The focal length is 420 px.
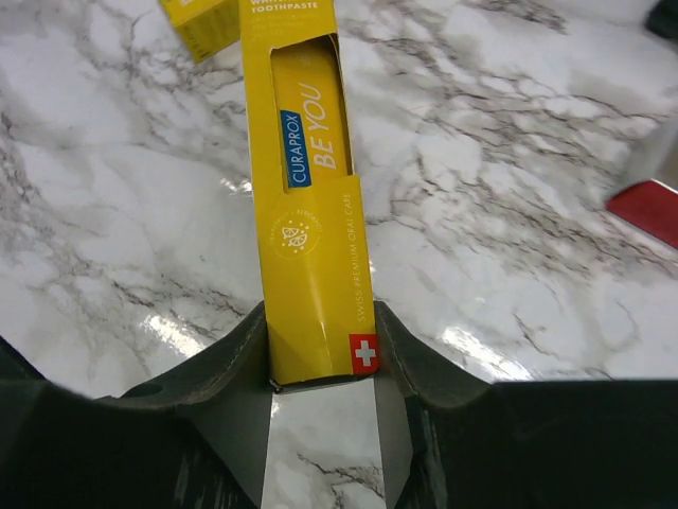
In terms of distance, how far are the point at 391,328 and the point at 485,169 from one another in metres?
0.179

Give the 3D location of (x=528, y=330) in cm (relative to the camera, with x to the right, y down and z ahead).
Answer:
(10.7, 4.2, 23.7)

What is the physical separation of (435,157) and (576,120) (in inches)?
3.69

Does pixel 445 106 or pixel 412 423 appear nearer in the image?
pixel 412 423

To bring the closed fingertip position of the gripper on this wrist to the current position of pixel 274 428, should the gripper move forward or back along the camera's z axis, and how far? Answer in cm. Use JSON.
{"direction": "forward", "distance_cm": 8.3}

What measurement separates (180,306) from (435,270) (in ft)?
0.506

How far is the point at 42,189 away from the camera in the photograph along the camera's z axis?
27.0cm

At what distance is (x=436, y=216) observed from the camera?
9.98 inches

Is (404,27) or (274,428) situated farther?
(404,27)

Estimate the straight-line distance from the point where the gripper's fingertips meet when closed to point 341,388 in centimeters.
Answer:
10.2

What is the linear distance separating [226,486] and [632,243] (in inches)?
10.30

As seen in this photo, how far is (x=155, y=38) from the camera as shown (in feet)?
0.950

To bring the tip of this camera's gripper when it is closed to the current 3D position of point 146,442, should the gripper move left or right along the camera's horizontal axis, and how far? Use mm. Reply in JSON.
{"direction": "left", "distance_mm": 17}

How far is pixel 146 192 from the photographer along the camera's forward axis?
26.6cm

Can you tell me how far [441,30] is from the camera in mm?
280

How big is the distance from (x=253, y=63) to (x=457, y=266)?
160 mm

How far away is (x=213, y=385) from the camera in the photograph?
78 millimetres

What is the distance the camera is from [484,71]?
272mm

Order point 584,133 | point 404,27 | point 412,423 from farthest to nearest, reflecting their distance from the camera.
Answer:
point 404,27 → point 584,133 → point 412,423

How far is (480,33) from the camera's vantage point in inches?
10.97

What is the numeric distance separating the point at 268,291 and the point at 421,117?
0.187 meters

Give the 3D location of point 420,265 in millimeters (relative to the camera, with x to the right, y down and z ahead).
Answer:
(46, 5, 248)

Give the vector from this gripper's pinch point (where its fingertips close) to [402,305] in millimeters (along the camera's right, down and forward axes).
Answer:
(41, 9, 94)

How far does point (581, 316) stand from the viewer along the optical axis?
0.778 feet

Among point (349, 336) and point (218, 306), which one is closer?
point (349, 336)

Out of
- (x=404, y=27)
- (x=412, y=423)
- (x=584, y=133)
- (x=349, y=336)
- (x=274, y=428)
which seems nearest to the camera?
(x=412, y=423)

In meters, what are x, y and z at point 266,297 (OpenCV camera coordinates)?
(-0.023, 0.012, 0.128)
